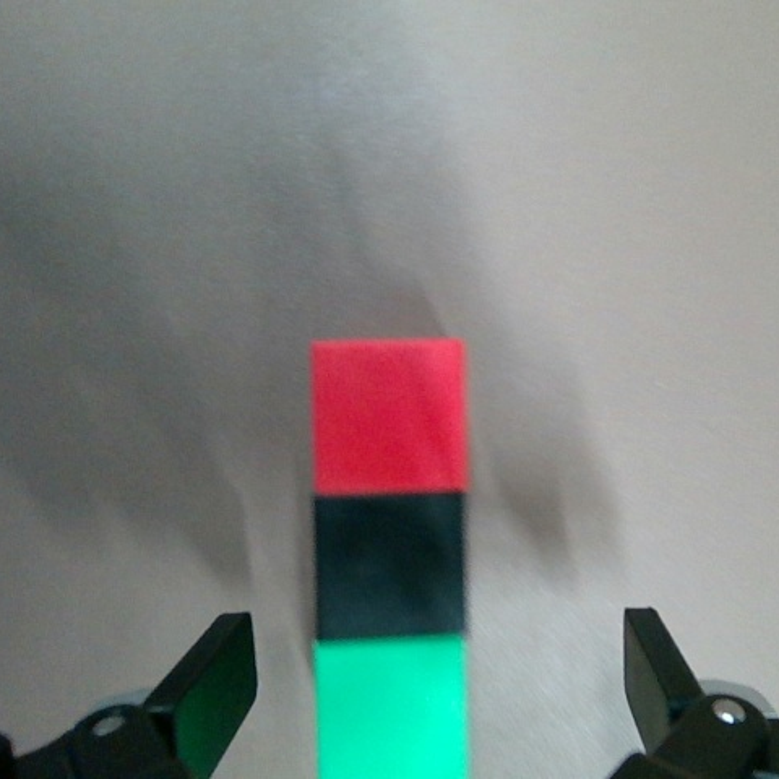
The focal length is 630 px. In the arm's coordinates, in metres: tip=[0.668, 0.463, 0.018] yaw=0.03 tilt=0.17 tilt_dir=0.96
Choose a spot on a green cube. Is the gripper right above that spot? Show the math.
Green cube: pixel (391, 693)
Going straight down, the gripper lands at: (439, 620)
Error right in the image ≈ -0.012 m
Error up in the image ≈ -0.007 m
Image right, in the arm's axes = (cos(yaw), sin(yaw)) = (cos(0.03), sin(0.03)) = (1.000, 0.030)
Image up, in the arm's axes = (-sin(yaw), cos(yaw)) = (-0.030, 1.000)
Move = error right × image right + error up × image up = -0.012 × (1.000, 0.030) + (-0.007) × (-0.030, 1.000) = (-0.012, -0.007) m
Target = tip + move = (0.668, 0.463) + (-0.012, -0.007) = (0.656, 0.456) m
Distance to move = √((-0.012)² + (-0.007)²) = 0.014 m
Lined up (within 0.02 m)? 0.014 < 0.02, so yes
